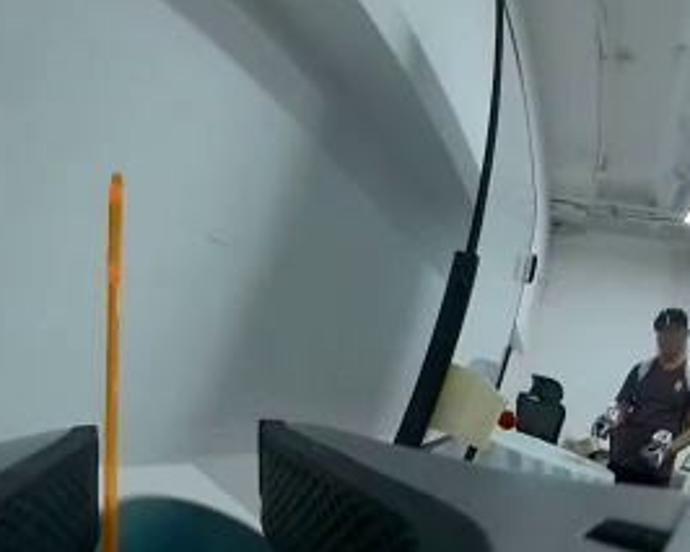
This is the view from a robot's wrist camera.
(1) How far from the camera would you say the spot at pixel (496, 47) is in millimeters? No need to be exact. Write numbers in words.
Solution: Seven hundred forty-four millimetres
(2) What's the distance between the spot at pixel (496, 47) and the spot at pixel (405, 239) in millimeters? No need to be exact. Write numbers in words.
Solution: Six hundred forty-seven millimetres
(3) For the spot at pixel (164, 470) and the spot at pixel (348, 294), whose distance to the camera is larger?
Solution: The spot at pixel (348, 294)
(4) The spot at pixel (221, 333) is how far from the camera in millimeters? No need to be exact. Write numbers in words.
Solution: Six hundred sixty-one millimetres
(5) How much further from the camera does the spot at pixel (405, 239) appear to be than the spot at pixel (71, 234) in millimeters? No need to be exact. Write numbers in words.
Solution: Nine hundred three millimetres
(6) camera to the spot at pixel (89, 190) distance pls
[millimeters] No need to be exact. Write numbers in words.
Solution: Three hundred ninety-eight millimetres
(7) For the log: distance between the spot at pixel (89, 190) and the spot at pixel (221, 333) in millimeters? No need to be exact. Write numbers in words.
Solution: Three hundred forty-nine millimetres
